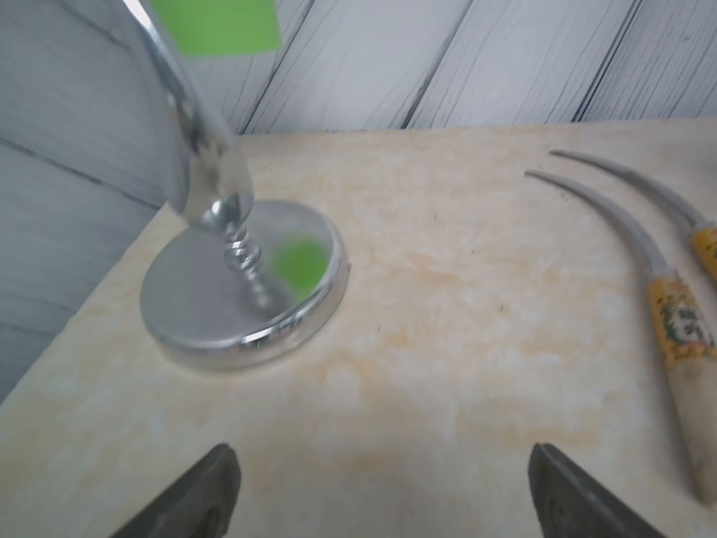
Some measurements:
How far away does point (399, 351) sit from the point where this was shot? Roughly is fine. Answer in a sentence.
That's 182 millimetres.
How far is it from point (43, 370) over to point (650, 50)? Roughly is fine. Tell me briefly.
Roughly 607 millimetres in a straight line.
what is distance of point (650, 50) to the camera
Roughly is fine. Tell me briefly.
Somewhere near 327 millimetres.
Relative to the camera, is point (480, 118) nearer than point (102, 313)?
no
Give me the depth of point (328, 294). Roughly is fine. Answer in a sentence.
I'd say 205 millimetres.
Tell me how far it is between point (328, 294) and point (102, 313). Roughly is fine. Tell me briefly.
Best guess: 162 millimetres.
